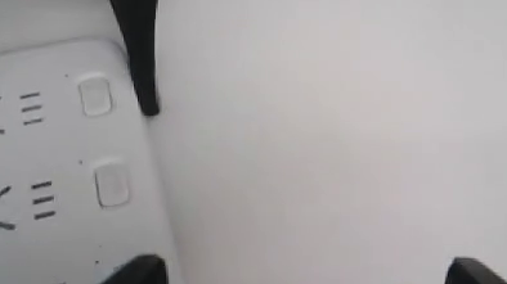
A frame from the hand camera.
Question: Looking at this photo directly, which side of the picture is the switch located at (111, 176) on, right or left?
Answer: Left.

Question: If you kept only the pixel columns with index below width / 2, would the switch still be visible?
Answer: Yes.

